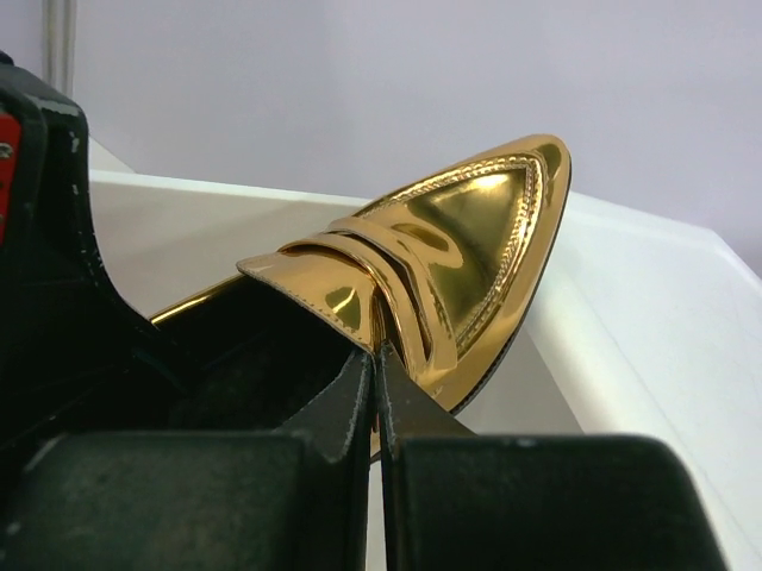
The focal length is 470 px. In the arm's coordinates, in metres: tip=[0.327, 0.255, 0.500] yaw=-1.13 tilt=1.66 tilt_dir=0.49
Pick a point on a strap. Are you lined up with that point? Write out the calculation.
Strap: pixel (407, 306)
Where the gripper would land, going straight down: (372, 351)
Offset right in the image ~ 0.003 m
Offset up in the image ~ 0.006 m
Image right, in the arm's axes = (cos(yaw), sin(yaw)) = (cos(-1.13), sin(-1.13)) = (0.427, -0.904)
Image up, in the arm's axes = (-sin(yaw), cos(yaw)) = (0.904, 0.427)
Move = offset right * image right + offset up * image up = 0.003 * (0.427, -0.904) + 0.006 * (0.904, 0.427) = (0.007, 0.000) m
Target = tip + move = (0.327, 0.255) + (0.007, 0.000) = (0.334, 0.255) m
Distance to move = sqrt(0.007**2 + 0.000**2) = 0.007 m
Lined up (within 0.02 m)? 0.007 < 0.02, so yes
